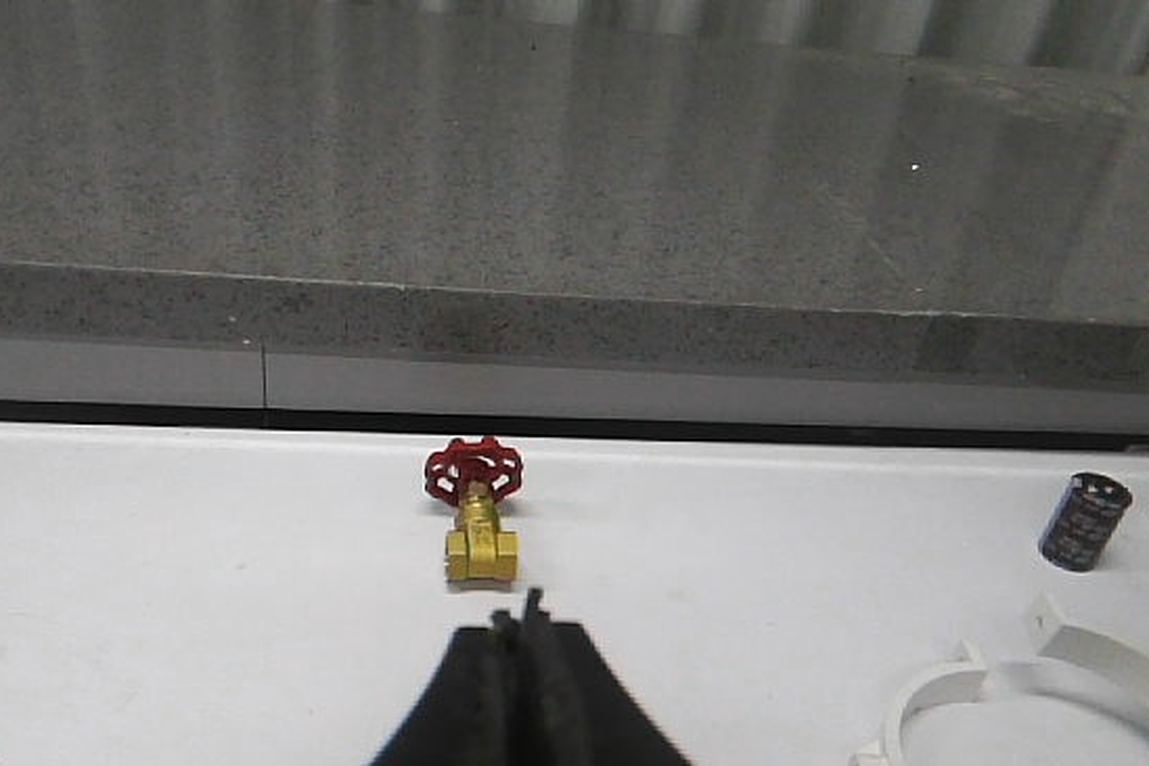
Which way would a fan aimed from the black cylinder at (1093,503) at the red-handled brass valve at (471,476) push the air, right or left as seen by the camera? Left.
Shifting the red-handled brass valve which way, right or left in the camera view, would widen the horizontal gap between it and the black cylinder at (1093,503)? Left.
